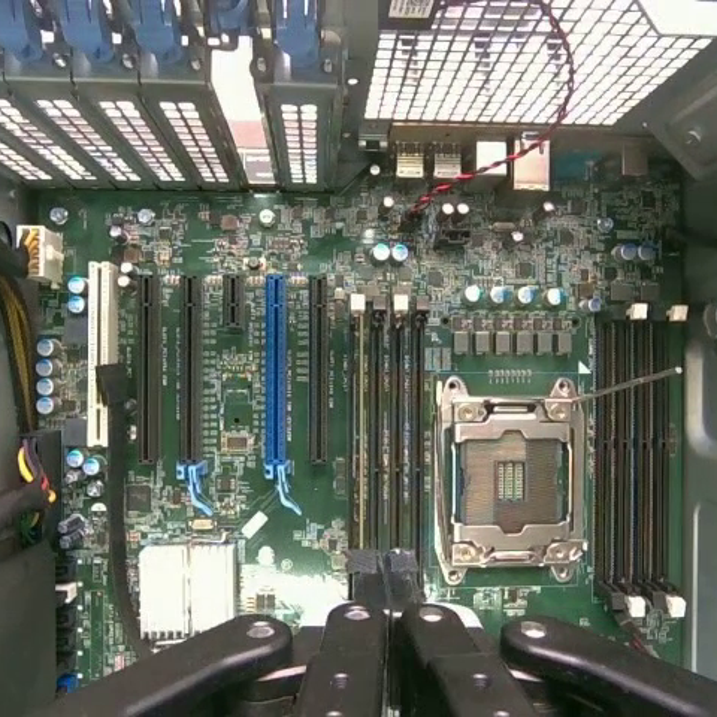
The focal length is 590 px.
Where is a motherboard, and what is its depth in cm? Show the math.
Location: (362, 372)
Opposite edges: (44, 427), (681, 407)
Size in pixels = sqrt((681 - 44)^2 + (427 - 407)^2) = 637 px
Actual size: about 32.1 cm
Distance from the camera = focal length * actual size / size in pixels = 590 * 32.1 / 637 = 29.7 cm
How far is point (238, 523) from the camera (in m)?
0.289
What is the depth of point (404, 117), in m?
0.255
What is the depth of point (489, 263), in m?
0.297
